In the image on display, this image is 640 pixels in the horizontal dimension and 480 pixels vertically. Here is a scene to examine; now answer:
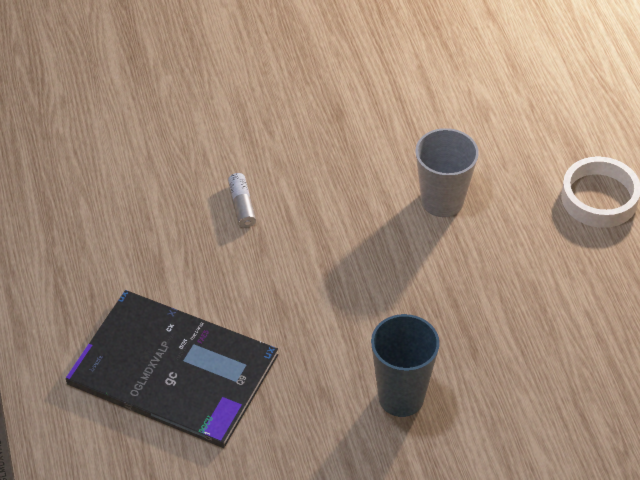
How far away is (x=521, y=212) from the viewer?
72.98 inches

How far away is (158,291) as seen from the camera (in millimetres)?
1782

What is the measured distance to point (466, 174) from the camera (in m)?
1.784

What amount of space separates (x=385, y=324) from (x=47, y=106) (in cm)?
59.3

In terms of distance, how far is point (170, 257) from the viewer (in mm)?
1812

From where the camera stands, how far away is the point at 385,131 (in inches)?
76.23

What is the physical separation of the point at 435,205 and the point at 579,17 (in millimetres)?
404

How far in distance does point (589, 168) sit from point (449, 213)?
18.5 cm

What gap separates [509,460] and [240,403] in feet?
0.963

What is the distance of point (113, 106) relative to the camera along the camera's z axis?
1964 millimetres

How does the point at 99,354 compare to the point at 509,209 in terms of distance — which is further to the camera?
the point at 509,209

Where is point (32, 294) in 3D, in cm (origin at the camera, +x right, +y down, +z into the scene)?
(-33.0, 6.3, 177.9)

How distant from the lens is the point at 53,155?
191.3cm

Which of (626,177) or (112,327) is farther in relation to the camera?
(626,177)

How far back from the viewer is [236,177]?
1.862 metres

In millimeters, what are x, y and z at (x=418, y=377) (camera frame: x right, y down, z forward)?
(102, 142, 1605)
